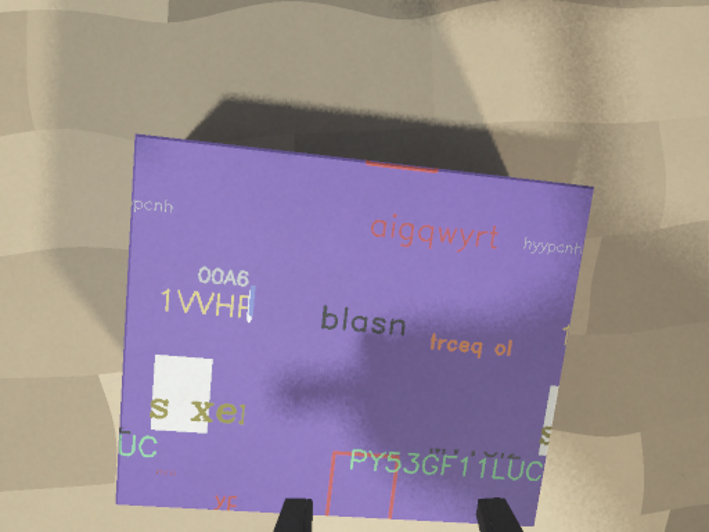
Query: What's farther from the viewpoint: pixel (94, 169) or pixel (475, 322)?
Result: pixel (94, 169)
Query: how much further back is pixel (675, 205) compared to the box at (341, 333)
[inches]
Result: 3.2
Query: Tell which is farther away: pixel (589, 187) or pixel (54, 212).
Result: pixel (54, 212)
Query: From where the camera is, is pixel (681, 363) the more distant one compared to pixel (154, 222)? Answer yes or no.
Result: Yes
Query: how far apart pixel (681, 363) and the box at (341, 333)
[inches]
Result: 7.2
